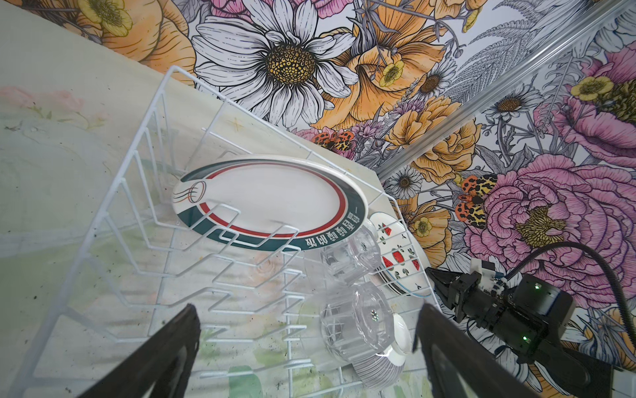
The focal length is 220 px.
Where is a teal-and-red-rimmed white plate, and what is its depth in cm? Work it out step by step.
Location: (281, 189)
Opposite edges: (172, 201), (367, 204)
Size in pixels = sqrt((367 - 172)^2 + (204 - 201)^2) = 195 px
Real size: about 18.1 cm
Depth = focal length * real size / size in pixels = 220 * 18.1 / 195 = 20.4 cm
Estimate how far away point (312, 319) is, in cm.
33.1
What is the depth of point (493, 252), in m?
0.636
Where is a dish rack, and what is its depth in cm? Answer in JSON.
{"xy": [175, 268], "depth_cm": 24.8}
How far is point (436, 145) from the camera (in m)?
0.789
